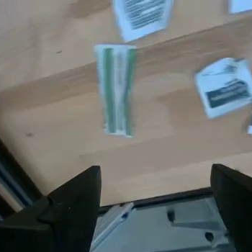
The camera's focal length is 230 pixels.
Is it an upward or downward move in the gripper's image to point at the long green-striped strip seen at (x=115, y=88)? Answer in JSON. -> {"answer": "up"}
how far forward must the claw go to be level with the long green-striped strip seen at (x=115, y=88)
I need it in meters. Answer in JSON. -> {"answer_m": 0.119}
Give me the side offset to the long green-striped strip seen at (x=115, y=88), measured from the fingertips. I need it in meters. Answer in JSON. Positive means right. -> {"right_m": -0.027}
